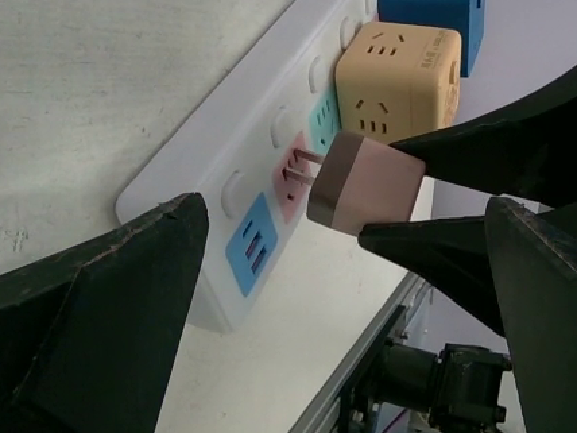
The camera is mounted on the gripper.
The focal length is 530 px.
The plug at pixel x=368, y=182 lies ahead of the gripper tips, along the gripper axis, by five centimetres.
